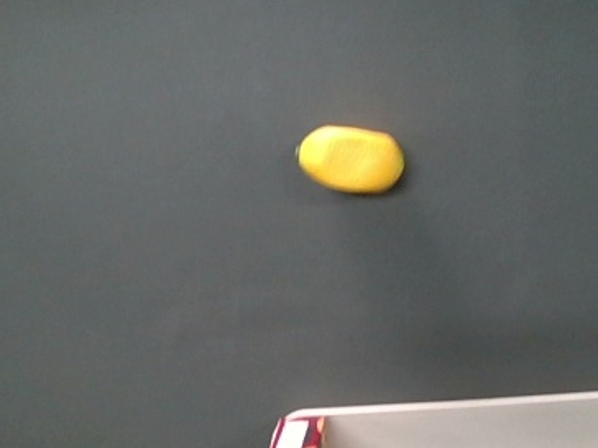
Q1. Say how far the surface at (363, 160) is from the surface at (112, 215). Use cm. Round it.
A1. Just about 24 cm.

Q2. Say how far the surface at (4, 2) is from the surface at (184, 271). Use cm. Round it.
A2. Just about 28 cm.

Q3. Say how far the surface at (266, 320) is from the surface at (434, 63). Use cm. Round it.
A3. Just about 26 cm.

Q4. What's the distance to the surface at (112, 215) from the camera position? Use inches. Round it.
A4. 23 in from the camera.

